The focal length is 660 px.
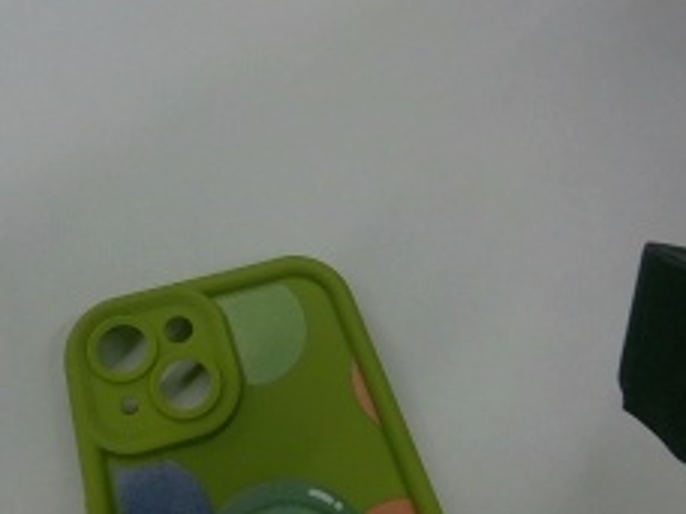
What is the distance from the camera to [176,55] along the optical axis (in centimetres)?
22.9

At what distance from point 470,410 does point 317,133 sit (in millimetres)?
100

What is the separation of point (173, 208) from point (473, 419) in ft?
0.342

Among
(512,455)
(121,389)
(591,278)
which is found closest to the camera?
(121,389)

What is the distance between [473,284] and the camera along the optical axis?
0.200 meters

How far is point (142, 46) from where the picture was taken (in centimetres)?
22.8

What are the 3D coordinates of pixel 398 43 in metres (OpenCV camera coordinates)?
(0.020, -0.081, 0.248)

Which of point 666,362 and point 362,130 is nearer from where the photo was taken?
point 666,362

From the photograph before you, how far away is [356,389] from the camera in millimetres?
165

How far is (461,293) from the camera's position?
0.649 ft

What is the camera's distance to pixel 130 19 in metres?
0.235

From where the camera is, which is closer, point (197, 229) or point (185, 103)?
point (197, 229)

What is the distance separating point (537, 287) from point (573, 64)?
0.331ft

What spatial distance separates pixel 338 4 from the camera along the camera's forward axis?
25.5 cm

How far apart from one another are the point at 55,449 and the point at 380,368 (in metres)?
0.083

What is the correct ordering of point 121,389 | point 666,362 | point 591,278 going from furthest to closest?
point 591,278, point 121,389, point 666,362

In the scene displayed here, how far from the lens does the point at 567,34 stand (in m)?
0.264

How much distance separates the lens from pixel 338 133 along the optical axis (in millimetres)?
221

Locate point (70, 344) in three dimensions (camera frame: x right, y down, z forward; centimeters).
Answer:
(-6.8, 2.2, 15.6)

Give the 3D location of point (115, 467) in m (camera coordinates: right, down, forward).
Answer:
(-0.052, 0.049, 0.147)

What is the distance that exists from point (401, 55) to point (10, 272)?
0.157m

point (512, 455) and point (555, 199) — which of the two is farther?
point (555, 199)

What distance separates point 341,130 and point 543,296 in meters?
0.082
